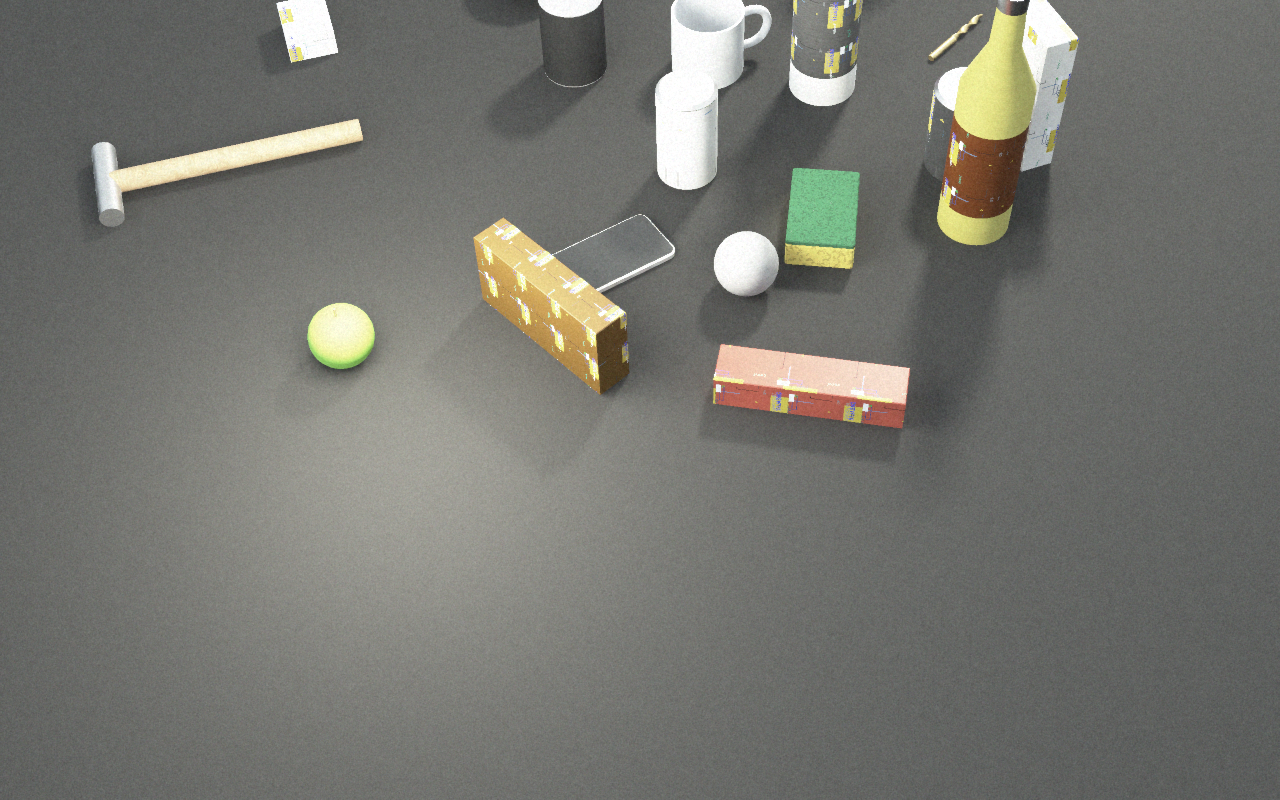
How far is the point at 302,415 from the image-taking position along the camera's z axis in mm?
1617

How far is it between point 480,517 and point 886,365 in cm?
41.8

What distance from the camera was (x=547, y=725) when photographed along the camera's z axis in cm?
140.0

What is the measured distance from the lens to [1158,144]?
182.2 centimetres

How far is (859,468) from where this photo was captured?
5.114 feet

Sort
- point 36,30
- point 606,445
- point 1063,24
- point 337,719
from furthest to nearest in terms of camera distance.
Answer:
point 36,30, point 1063,24, point 606,445, point 337,719

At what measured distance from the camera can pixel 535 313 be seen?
1626 mm

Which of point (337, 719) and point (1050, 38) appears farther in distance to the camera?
point (1050, 38)

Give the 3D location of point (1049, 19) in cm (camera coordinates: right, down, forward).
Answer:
(42.3, -39.3, 169.1)

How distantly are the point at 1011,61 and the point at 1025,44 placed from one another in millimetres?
156

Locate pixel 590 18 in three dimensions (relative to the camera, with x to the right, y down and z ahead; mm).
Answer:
(-56, -428, 1835)

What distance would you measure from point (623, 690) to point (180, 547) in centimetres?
44.2

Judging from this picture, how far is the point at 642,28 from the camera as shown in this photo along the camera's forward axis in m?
1.972

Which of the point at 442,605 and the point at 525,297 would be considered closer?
the point at 442,605

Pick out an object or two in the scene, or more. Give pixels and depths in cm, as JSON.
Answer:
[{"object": "box", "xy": [811, 386], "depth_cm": 157.3}]

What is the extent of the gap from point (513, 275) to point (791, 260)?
0.995 feet

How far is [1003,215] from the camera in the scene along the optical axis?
5.615 feet

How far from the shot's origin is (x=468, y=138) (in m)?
1.860
